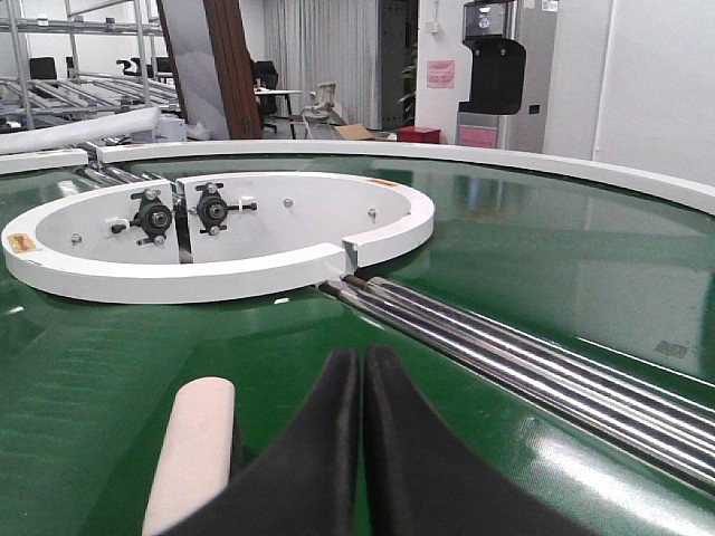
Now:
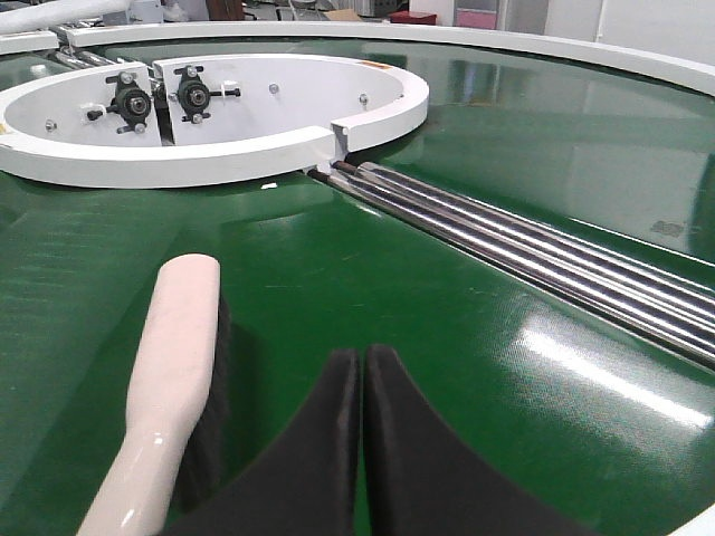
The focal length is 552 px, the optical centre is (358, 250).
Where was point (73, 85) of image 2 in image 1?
[100, 201]
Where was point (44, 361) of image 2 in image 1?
[57, 485]
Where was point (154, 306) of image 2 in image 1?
[171, 432]
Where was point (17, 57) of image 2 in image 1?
[47, 172]
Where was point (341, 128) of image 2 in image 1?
[351, 245]
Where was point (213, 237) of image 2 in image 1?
[227, 353]
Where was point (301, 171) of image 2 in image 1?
[313, 286]
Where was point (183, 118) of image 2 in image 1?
[201, 231]
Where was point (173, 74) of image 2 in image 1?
[195, 190]
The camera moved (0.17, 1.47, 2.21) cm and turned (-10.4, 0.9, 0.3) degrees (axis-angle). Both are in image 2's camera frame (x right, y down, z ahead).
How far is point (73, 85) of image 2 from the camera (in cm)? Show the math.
Match in image 1: (100, 201)
Lens distortion: small
With the camera's turn undone = (100, 201) rotated by (10.4, -0.9, -0.3) degrees = (80, 98)
Disparity in y = 98 - 85 = 13 px
Pixels from centre = 98 - 250 = -152 px
Depth = (focal length × move down - pixels from centre × move ahead) / disparity = (552 × 1.47 - (-152) × 2.21) / 13 = (811.44 - (-335.92)) / 13 = 1147.36 / 13 = 88.3 cm
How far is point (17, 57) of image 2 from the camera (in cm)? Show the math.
Match in image 1: (47, 172)
Lens distortion: small
With the camera's turn undone = (47, 172) rotated by (10.4, -0.9, -0.3) degrees = (21, 66)
Disparity in y = 66 - 57 = 9 px, too small to triangulate
Depth ≈ 128.4 cm
